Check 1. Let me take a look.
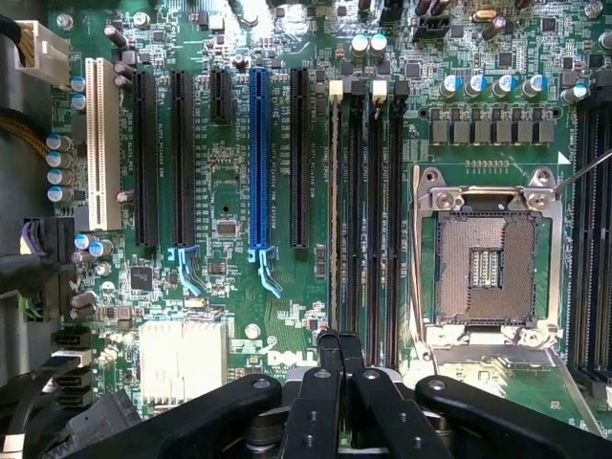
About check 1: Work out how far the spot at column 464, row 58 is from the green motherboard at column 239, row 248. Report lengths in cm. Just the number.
15.1
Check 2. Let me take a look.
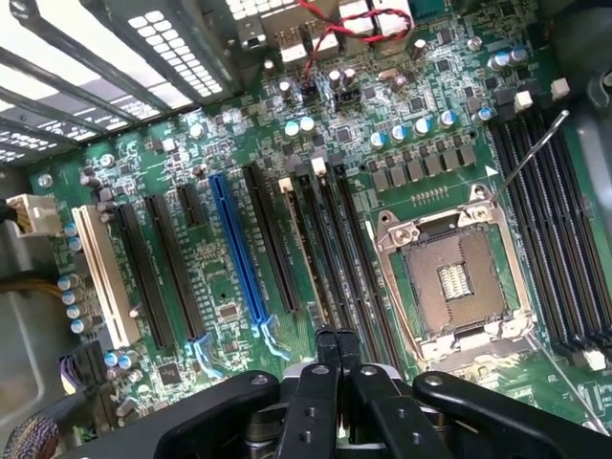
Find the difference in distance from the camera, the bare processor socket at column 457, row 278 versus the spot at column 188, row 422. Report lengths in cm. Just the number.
13.8
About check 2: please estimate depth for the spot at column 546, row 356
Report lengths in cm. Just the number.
21.8
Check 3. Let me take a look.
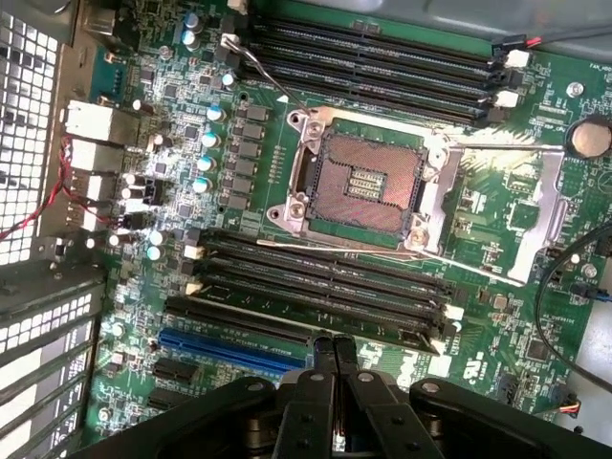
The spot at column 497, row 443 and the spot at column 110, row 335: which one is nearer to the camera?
spot at column 497, row 443
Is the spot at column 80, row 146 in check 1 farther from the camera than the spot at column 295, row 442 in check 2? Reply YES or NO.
YES
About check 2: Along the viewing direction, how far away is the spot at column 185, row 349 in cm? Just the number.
23.1
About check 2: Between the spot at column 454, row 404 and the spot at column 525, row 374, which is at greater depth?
spot at column 525, row 374
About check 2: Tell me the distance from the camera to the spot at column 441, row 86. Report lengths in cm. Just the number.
21.8
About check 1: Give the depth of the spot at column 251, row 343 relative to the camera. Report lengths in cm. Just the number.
20.3
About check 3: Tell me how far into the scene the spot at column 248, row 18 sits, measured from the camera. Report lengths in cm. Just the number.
19.6
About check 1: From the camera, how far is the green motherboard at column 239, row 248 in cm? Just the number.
20.1
